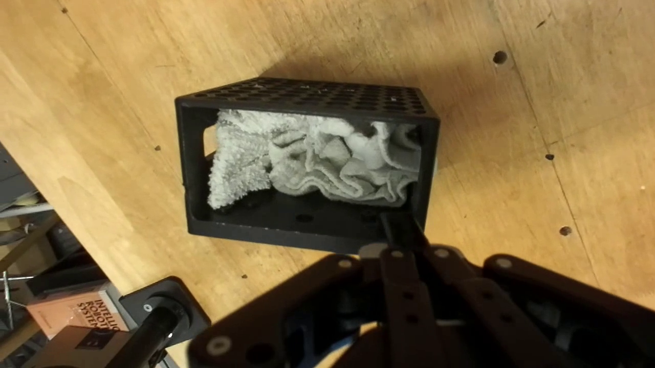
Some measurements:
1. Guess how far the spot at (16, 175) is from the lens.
That's 96.7 centimetres.
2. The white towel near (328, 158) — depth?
23.8 centimetres, roughly.
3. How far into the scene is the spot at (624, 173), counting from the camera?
30.0 centimetres from the camera.
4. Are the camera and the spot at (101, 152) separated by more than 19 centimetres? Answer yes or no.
Yes.
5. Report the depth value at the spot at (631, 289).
The depth is 33.3 centimetres.
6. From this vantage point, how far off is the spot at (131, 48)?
Looks like 32.3 centimetres.
